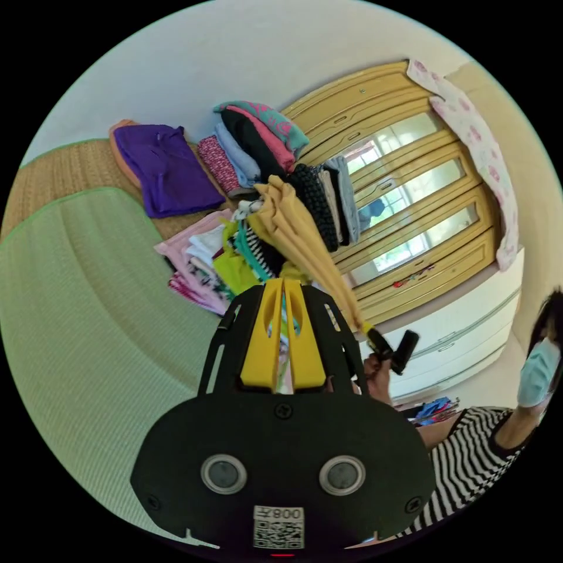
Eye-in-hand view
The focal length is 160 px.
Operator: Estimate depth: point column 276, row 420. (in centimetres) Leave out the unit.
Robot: 4.4
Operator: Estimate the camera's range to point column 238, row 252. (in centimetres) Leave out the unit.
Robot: 35.8
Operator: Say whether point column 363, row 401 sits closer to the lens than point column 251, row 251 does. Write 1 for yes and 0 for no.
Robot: 1
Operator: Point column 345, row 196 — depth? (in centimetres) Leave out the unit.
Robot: 71.7
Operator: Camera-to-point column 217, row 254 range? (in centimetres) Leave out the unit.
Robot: 38.7
